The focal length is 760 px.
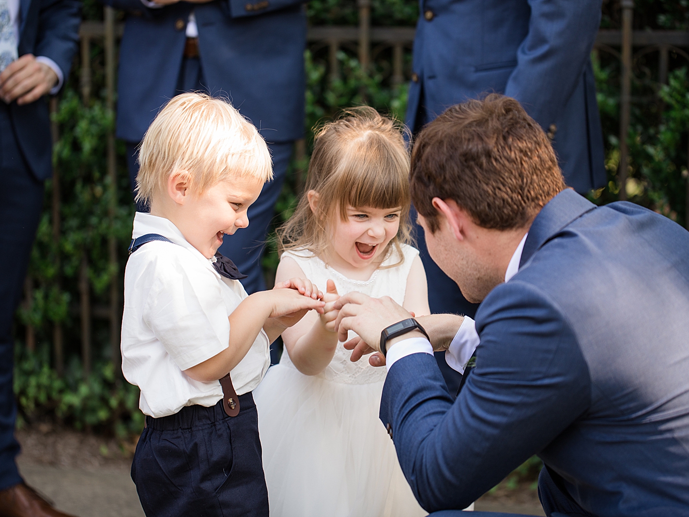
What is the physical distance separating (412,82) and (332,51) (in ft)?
2.14

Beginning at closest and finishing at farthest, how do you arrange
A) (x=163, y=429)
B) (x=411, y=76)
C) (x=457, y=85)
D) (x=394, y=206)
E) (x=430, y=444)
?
(x=430, y=444) → (x=163, y=429) → (x=394, y=206) → (x=457, y=85) → (x=411, y=76)

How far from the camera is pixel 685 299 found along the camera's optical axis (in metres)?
1.46

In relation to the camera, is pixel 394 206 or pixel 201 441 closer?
pixel 201 441

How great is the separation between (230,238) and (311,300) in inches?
34.4

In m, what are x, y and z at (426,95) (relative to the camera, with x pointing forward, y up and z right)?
(2.75, 0.59, 0.30)

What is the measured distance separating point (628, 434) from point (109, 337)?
2862mm

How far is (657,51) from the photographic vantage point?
323cm

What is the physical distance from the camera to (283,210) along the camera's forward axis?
3.41m

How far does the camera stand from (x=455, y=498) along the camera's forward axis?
1533mm

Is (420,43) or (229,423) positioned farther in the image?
(420,43)

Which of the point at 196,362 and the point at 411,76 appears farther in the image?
the point at 411,76

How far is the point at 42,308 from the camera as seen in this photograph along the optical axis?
3601 mm

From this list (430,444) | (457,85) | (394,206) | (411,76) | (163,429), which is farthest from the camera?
(411,76)

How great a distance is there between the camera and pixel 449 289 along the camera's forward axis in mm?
2770

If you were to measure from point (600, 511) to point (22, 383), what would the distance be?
2.98 metres

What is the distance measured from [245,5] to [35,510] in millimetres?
1974

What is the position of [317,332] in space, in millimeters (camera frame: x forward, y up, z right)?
(2035, -199, -72)

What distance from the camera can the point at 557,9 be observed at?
2.39 metres

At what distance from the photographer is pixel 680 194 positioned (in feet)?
10.3

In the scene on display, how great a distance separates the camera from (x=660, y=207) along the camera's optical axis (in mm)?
3134

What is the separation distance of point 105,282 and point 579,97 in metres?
2.23

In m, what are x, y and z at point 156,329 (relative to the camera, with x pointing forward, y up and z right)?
(1.67, -0.16, -0.41)
